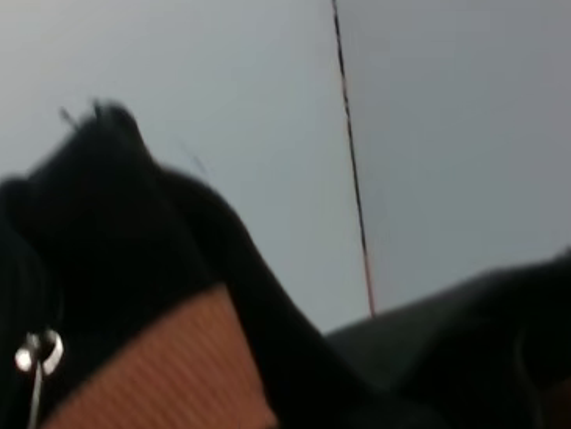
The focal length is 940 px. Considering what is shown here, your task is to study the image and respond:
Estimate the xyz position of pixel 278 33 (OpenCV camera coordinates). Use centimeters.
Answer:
(-0.7, -18.4, 97.1)

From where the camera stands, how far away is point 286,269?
0.935m

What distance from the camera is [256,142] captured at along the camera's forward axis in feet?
3.090

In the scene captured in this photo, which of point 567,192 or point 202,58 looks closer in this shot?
point 567,192

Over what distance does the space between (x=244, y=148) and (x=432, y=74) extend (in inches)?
7.68

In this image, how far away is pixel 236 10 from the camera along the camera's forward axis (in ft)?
3.135

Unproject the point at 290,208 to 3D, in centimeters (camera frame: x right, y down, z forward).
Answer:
(0.6, -0.6, 94.7)

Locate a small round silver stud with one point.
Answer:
(35, 353)

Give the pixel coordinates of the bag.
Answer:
(131, 225)

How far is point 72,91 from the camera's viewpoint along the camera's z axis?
868 mm

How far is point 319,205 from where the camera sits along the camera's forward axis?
0.962m

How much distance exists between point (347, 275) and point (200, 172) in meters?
0.186

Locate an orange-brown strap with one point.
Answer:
(116,428)

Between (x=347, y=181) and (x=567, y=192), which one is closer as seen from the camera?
(x=567, y=192)

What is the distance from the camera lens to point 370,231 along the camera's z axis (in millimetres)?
965

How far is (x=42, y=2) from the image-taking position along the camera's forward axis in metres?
0.871

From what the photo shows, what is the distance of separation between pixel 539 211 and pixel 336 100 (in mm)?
291

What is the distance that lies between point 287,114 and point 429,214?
0.183m

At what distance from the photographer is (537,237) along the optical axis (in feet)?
2.525
